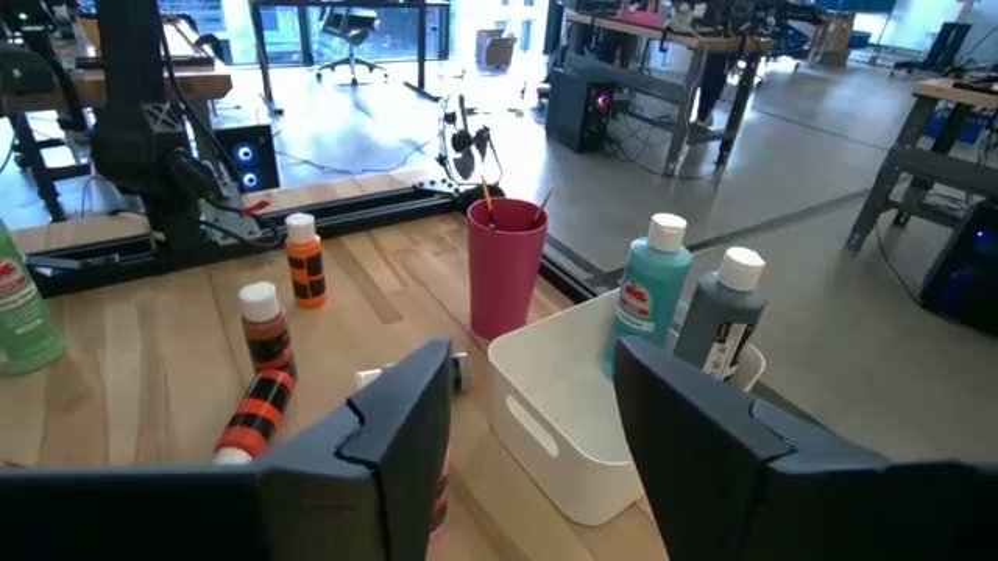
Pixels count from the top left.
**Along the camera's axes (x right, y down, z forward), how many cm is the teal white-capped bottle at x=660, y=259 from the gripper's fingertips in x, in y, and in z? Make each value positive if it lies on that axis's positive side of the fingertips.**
(12.0, -3.1, 29.4)

